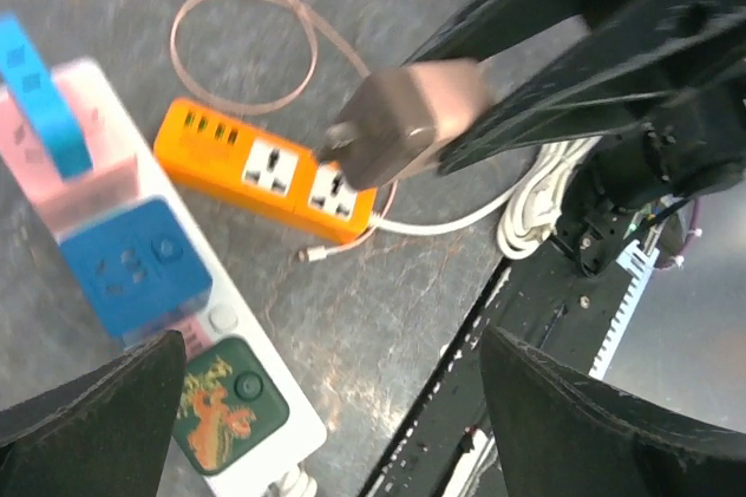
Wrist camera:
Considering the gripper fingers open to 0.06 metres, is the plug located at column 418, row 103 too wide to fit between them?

No

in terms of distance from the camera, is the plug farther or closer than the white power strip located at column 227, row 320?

Closer

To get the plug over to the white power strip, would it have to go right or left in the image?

Left

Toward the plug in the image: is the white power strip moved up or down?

Up

